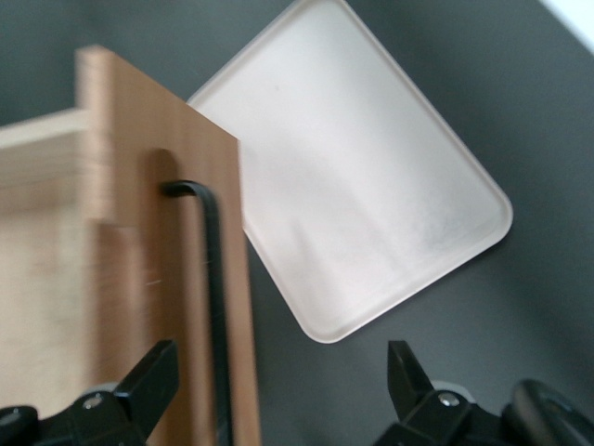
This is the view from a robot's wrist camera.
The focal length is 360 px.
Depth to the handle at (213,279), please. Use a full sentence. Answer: The depth at the handle at (213,279) is 17.7 cm.
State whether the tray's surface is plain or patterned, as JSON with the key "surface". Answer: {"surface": "plain"}
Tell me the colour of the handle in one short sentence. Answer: The handle is black.
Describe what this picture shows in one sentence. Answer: A pale rectangular tray with rounded corners lies on a dark grey surface, partly hidden by an open wooden drawer with a black handle, with black gripper parts along the bottom edge.
